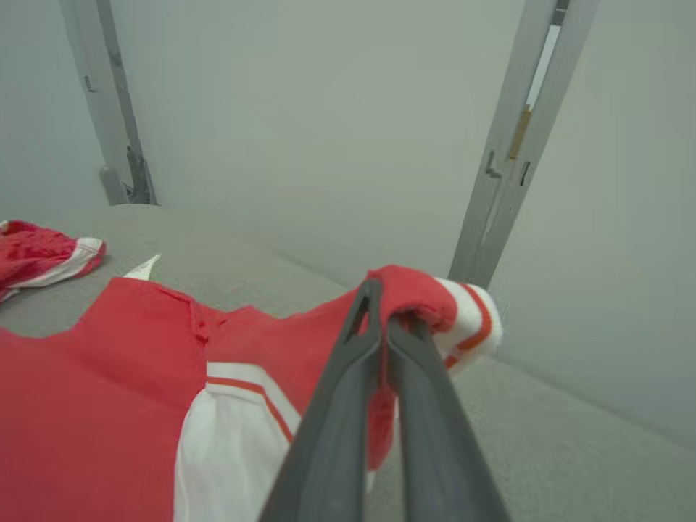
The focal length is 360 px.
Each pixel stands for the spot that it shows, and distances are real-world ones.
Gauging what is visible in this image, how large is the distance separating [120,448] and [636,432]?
417 mm

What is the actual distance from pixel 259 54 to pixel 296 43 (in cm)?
9.8

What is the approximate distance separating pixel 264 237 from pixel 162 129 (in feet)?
1.352

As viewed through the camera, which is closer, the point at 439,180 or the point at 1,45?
the point at 439,180

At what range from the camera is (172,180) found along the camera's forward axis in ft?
3.468

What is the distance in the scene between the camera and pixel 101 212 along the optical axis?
569mm

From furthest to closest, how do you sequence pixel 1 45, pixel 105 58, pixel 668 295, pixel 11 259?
pixel 105 58 > pixel 1 45 > pixel 668 295 > pixel 11 259

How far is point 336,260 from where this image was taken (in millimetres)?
812

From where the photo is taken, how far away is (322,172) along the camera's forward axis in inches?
28.54

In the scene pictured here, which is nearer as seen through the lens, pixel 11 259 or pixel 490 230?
pixel 11 259

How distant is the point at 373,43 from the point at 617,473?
611 millimetres

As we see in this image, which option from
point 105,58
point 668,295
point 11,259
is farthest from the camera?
point 105,58

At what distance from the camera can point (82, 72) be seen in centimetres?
85.4

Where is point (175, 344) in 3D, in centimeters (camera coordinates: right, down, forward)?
(-14.0, 6.8, 29.8)

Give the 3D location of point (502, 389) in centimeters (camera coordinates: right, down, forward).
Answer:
(14.8, 12.4, 33.4)

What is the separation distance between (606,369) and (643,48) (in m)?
0.467

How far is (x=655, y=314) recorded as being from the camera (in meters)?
0.479

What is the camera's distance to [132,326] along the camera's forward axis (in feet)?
0.998

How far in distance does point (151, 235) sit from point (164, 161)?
2.091 ft

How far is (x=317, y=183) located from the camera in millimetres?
744

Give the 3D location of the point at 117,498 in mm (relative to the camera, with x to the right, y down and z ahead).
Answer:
(-126, 130, 197)

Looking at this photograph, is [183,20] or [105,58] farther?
[105,58]

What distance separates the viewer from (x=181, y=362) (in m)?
0.281
